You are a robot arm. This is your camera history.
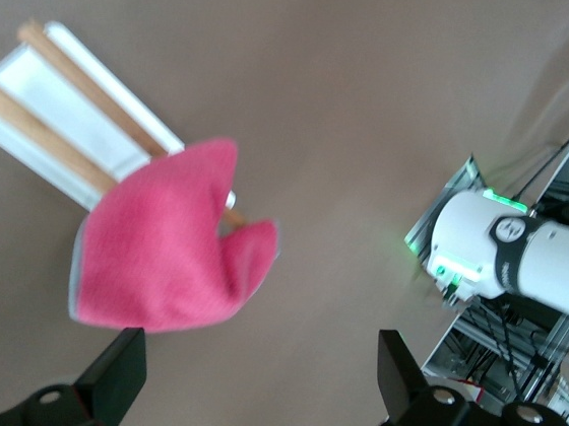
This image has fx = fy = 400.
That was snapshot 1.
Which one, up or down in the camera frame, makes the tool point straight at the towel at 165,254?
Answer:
up
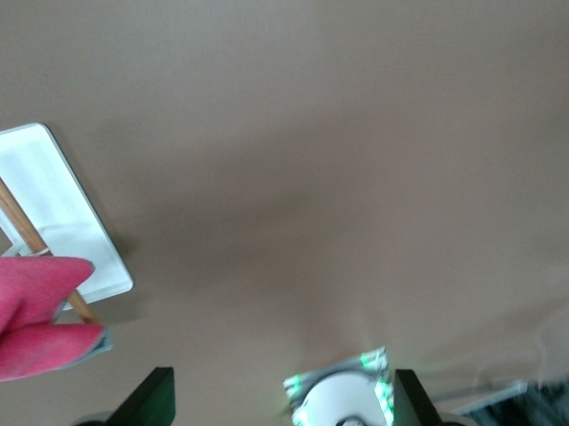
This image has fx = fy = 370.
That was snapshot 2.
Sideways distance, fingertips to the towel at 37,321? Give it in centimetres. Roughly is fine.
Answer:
27 left
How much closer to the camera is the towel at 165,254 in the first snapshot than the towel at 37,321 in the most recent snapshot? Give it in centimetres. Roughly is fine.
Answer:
13
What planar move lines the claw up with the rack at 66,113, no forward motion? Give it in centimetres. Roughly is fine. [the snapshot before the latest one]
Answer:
19 left, then 11 up
